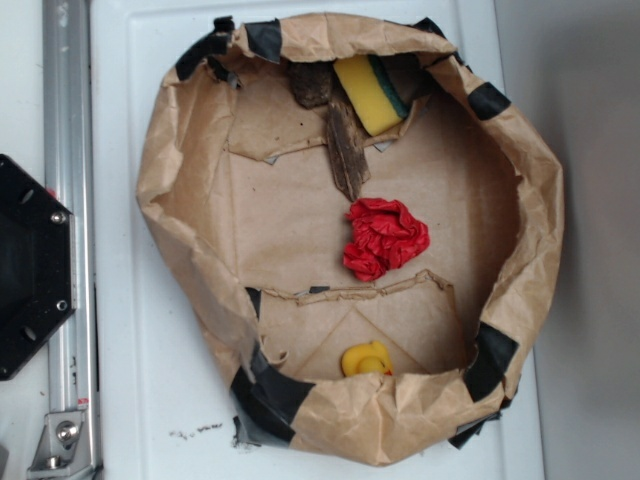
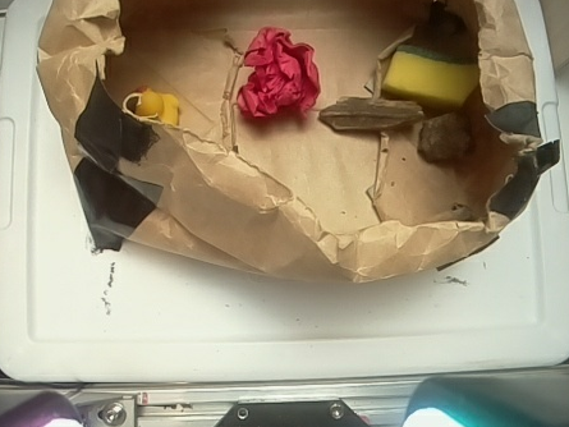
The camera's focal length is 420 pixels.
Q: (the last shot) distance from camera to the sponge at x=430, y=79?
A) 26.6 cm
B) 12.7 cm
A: A
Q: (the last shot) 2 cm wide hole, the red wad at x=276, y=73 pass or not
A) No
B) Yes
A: A
